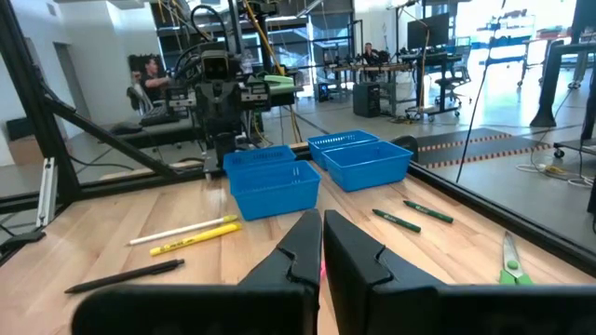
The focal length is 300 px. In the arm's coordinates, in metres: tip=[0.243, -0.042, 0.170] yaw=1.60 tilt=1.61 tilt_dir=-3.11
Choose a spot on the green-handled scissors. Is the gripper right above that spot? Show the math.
Green-handled scissors: pixel (512, 268)
Going straight down, the gripper lands: below the picture
Offset right in the picture ≈ 0.215 m
Offset up in the picture ≈ 0.186 m
Picture right, in the arm's axes = (cos(yaw), sin(yaw)) = (cos(1.60), sin(1.60)) = (-0.029, 1.000)
Picture up, in the arm's axes = (-sin(yaw), cos(yaw)) = (-1.000, -0.029)
Move = offset right × picture right + offset up × picture up = 0.215 × (-0.029, 1.000) + 0.186 × (-1.000, -0.029) = (-0.192, 0.210) m
New position = tip + move = (0.243, -0.042) + (-0.192, 0.210) = (0.051, 0.168) m
Length of the move = √((-0.192)² + 0.210²) = 0.285 m
Lined up (within 0.02 m)? 0.285 ≥ 0.02, so no
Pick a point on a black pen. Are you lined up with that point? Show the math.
Black pen: pixel (169, 265)
Going straight down, the gripper lands: below the picture
Offset right in the picture ≈ -0.200 m
Offset up in the picture ≈ 0.244 m
Picture right, in the arm's axes = (cos(yaw), sin(yaw)) = (cos(1.60), sin(1.60)) = (-0.029, 1.000)
Picture up, in the arm's axes = (-sin(yaw), cos(yaw)) = (-1.000, -0.029)
Move = offset right × picture right + offset up × picture up = -0.200 × (-0.029, 1.000) + 0.244 × (-1.000, -0.029) = (-0.238, -0.207) m
New position = tip + move = (0.243, -0.042) + (-0.238, -0.207) = (0.005, -0.249) m
Length of the move = √((-0.238)² + (-0.207)²) = 0.315 m
Lined up (within 0.02 m)? 0.315 ≥ 0.02, so no
